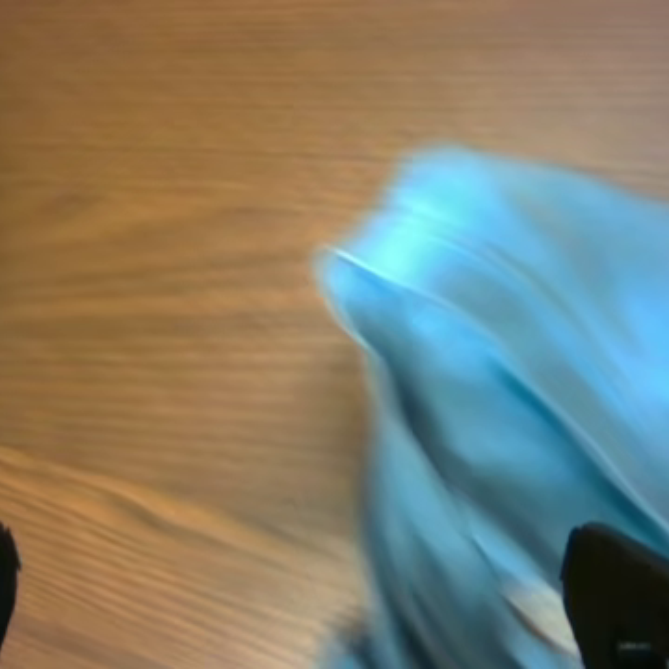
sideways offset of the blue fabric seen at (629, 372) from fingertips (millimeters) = 104 to the right
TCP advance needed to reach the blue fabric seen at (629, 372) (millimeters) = 91
